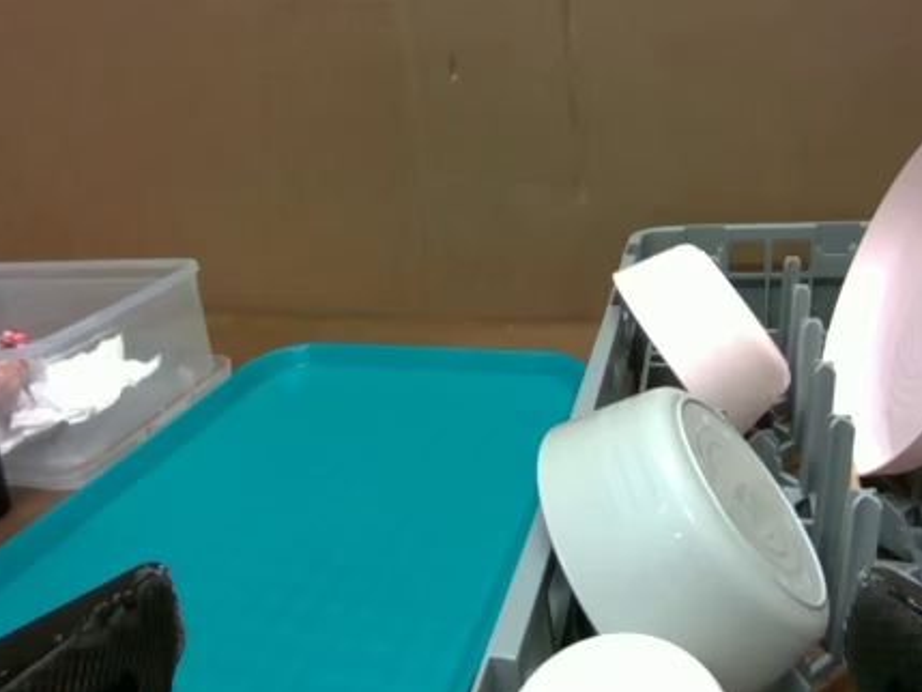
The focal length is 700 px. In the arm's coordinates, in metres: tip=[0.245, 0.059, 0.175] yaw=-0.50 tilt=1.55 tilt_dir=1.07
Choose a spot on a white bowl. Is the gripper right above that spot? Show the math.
White bowl: at (684, 553)
Going straight down, the gripper lands: below the picture
Offset right in the picture ≈ 0.043 m
Offset up in the picture ≈ 0.085 m
Picture right, in the arm's axes = (cos(yaw), sin(yaw)) = (cos(-0.50), sin(-0.50)) = (0.878, -0.479)
Picture up, in the arm's axes = (-sin(yaw), cos(yaw)) = (0.479, 0.878)
Move = offset right * picture right + offset up * picture up = 0.043 * (0.878, -0.479) + 0.085 * (0.479, 0.878) = (0.078, 0.054) m
New position = tip + move = (0.245, 0.059) + (0.078, 0.054) = (0.323, 0.113) m
Distance to move = sqrt(0.078^2 + 0.054^2) = 0.095 m
Lined up (within 0.02 m)? 0.095 >= 0.02, so no
